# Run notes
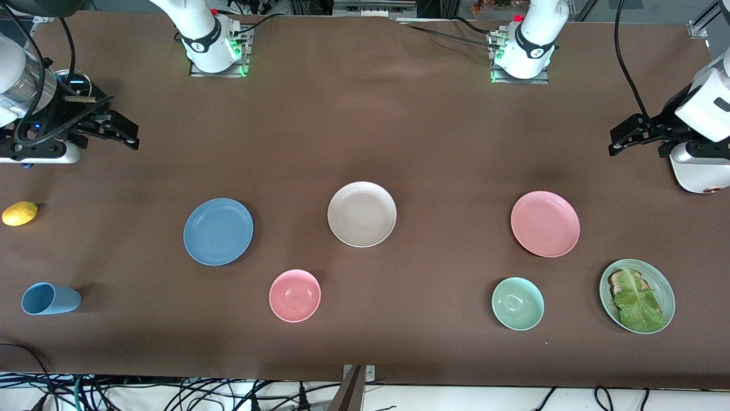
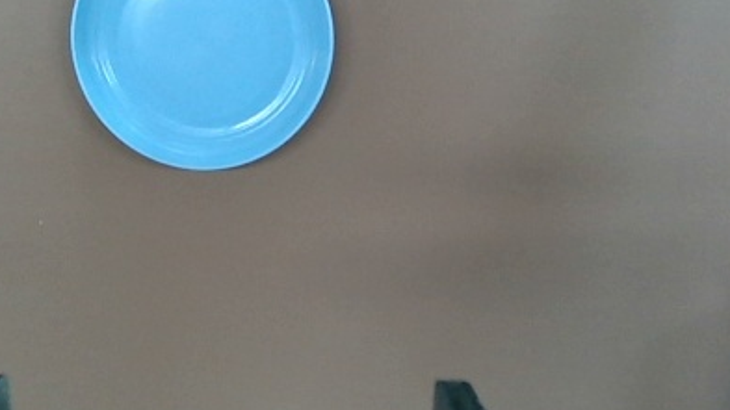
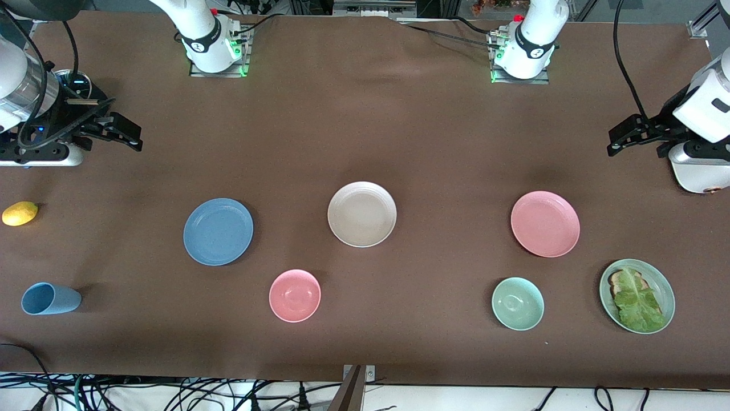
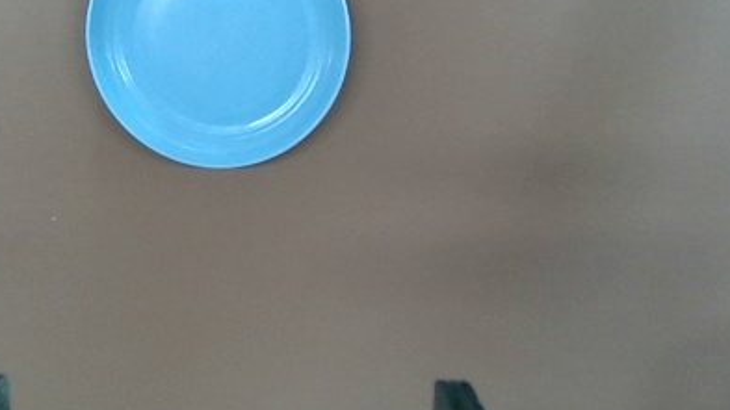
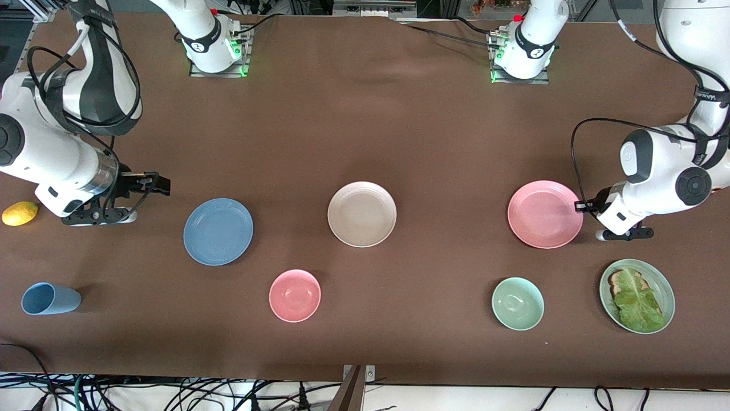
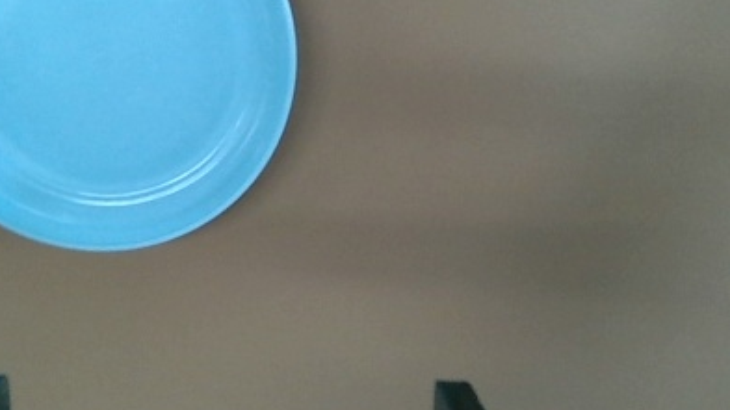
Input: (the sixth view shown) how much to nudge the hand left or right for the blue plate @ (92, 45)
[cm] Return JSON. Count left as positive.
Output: {"left_cm": 8.0}
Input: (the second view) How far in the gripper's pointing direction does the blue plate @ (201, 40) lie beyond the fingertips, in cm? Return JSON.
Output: {"value_cm": 41.4}
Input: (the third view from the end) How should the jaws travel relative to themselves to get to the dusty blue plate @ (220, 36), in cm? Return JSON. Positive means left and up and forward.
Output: {"left_cm": 2.9, "up_cm": 9.1, "forward_cm": 41.0}
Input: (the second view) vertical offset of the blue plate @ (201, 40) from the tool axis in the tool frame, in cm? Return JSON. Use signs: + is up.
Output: {"up_cm": 8.8}
